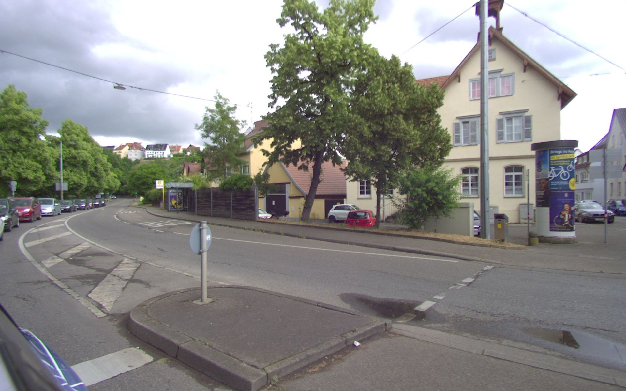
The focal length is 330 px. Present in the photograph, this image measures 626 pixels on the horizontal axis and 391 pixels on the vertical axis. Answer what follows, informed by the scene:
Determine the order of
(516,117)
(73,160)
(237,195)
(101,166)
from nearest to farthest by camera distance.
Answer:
(237,195) < (516,117) < (73,160) < (101,166)

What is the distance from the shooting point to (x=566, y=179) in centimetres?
1322

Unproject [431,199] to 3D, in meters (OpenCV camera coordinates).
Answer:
(4.43, 0.18, 11.67)

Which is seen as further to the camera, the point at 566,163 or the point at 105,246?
the point at 566,163

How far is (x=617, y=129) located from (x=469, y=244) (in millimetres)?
44590

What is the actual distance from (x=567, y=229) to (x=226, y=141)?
741 inches

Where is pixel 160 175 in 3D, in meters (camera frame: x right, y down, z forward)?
(-26.07, -3.34, 57.46)

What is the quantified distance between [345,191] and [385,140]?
2342 centimetres

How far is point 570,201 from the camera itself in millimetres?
13143

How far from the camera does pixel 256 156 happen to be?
39.0 metres

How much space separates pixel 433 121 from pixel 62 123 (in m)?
67.7

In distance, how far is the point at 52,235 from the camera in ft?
47.1

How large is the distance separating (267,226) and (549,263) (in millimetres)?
11552

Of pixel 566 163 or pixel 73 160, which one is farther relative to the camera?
pixel 73 160

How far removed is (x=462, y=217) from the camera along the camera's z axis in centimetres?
1282

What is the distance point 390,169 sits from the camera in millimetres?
13245

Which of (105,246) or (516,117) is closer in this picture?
(105,246)

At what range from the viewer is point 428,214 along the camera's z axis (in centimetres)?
1212

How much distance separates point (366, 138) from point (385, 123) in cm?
95

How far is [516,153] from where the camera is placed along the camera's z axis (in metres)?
22.0

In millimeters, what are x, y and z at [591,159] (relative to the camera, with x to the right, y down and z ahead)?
(11487, -1364, 13164)

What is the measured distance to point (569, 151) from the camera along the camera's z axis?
1320 cm

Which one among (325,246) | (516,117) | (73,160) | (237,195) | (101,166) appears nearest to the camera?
(325,246)
